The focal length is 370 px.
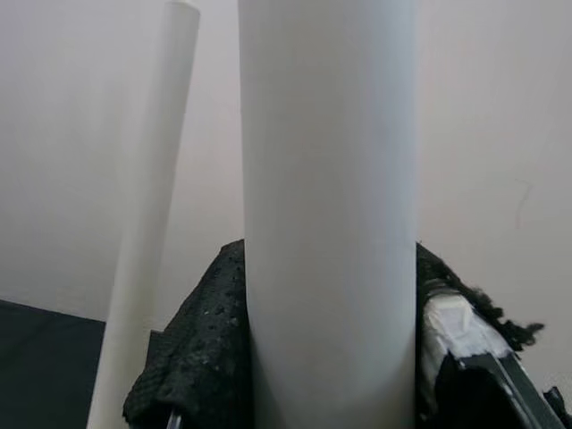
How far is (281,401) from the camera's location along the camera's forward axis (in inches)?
2.51

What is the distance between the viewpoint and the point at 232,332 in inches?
2.42

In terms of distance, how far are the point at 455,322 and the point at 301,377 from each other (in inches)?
1.07

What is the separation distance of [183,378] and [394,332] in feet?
0.114

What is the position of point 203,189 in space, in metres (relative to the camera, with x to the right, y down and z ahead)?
(-0.134, -0.042, 0.577)

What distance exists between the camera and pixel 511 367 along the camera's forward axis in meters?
0.057

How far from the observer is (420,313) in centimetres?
6.7

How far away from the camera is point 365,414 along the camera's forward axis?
62mm

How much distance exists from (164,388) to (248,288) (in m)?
0.021

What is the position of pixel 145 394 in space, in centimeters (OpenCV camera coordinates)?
(-2.1, 2.6, 5.5)

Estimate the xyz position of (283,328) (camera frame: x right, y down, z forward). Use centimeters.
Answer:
(-0.1, 1.9, 6.1)

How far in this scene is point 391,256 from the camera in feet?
0.200

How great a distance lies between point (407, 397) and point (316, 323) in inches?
0.92

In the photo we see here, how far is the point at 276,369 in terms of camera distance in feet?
0.208

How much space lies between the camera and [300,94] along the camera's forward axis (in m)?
0.057

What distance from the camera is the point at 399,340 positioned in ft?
0.208
